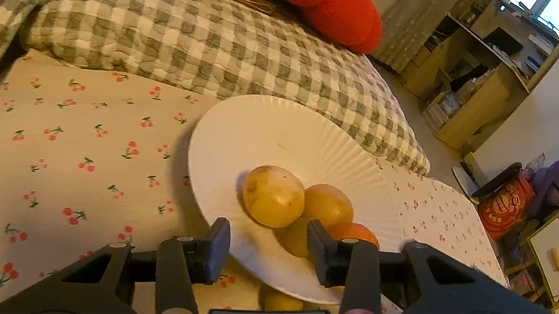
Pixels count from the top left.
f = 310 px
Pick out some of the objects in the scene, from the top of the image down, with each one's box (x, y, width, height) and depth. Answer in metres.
wooden desk: [402, 15, 128, 136], 1.533 m
white paper plate: [188, 95, 215, 209], 0.274 m
yellow round fruit: [242, 166, 63, 62], 0.222 m
red bag: [478, 171, 57, 69], 1.294 m
yellow round fruit: [302, 184, 52, 46], 0.238 m
yellow round fruit: [283, 217, 27, 41], 0.222 m
orange fruit: [327, 222, 53, 27], 0.215 m
yellow round fruit: [259, 284, 44, 27], 0.201 m

